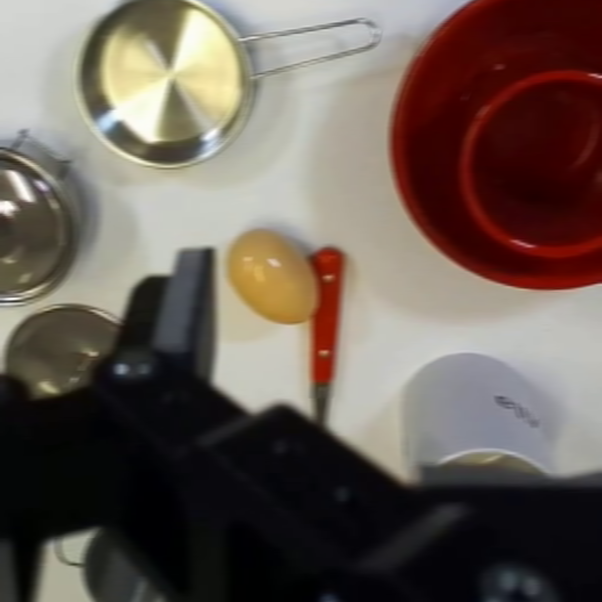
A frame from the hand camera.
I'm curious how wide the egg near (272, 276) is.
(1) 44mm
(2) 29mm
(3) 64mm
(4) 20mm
(1)
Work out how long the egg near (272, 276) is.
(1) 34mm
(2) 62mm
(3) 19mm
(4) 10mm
(2)
